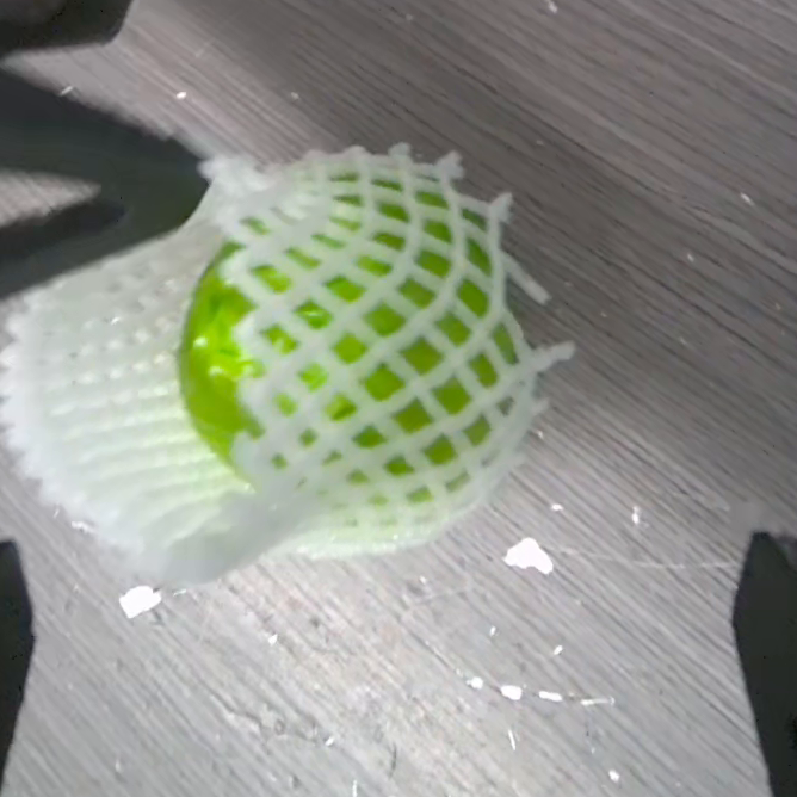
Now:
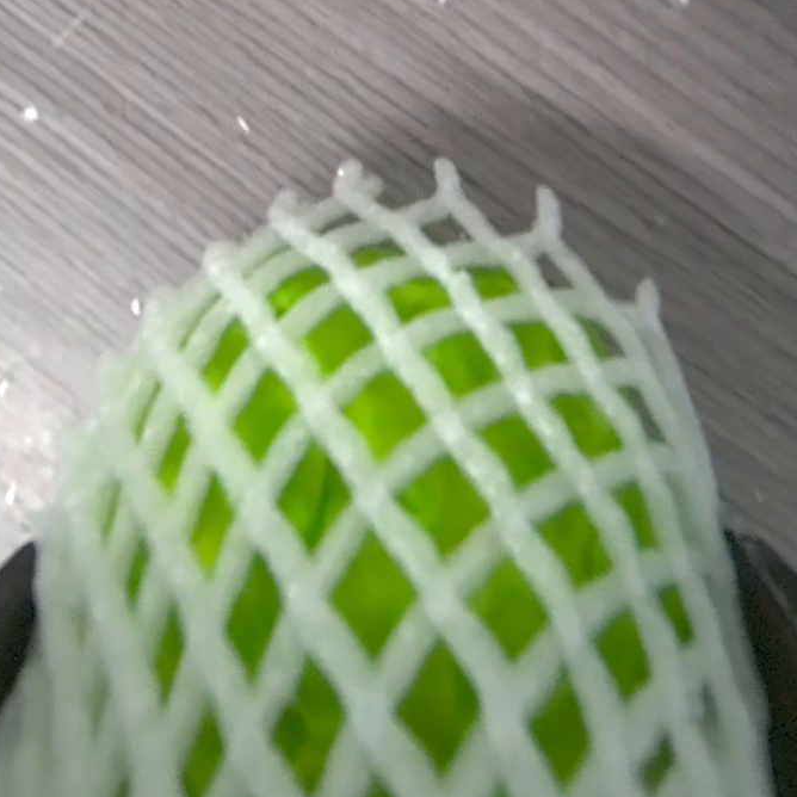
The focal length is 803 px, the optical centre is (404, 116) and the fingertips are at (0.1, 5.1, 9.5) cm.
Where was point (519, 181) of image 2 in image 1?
[452, 121]
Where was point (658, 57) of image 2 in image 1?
[536, 44]
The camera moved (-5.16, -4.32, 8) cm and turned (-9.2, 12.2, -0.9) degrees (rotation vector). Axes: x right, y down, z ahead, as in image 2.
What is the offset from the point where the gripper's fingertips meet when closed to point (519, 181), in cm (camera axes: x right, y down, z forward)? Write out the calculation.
Same point in image 1: (452, 121)
Lens distortion: small
Corrected for the turn = (452, 121) rotated by (9.2, -12.2, 0.9) degrees = (280, -11)
Parallax in x = 280 - 519 = -239 px
Pixels from centre = 280 - 404 = -124 px
Depth = (focal length · move right - pixels from centre · move ahead) / parallax = (803 · (-5.16) - (-124) · 8) / (-239) = (-4143.48 - (-992)) / (-239) = -3151.48 / (-239) = 13.2 cm
Right of the camera = (x - centre x) · depth / focal length = (519 - 404) · 13.2 / 803 = 1.9 cm
Down from the camera = (y - centre y) · depth / focal length = (181 - 116) · 13.2 / 803 = 1.1 cm
From the fingertips = (right, down, depth) - fingertips = (1.9, 1.1, 13.2) - (0.1, 5.1, 9.5) = (1.8, -4.0, 3.7) cm
Between the fingers? no
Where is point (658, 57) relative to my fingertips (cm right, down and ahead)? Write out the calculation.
Same point in image 1: (536, 44)
Lens distortion: small
Corrected for the turn = (536, 44) rotated by (9.2, -12.2, 0.9) degrees = (367, -87)
Parallax in x = 367 - 658 = -291 px
Pixels from centre = 367 - 404 = -37 px
Depth = (focal length · move right - pixels from centre · move ahead) / parallax = (803 · (-5.16) - (-37) · 8) / (-291) = (-4143.48 - (-296)) / (-291) = -3847.48 / (-291) = 13.2 cm
Right of the camera = (x - centre x) · depth / focal length = (658 - 404) · 13.2 / 803 = 4.2 cm
Down from the camera = (y - centre y) · depth / focal length = (57 - 116) · 13.2 / 803 = -1.0 cm
From the fingertips = (right, down, depth) - fingertips = (4.2, -1.0, 13.2) - (0.1, 5.1, 9.5) = (4.1, -6.1, 3.7) cm
Between the fingers? no
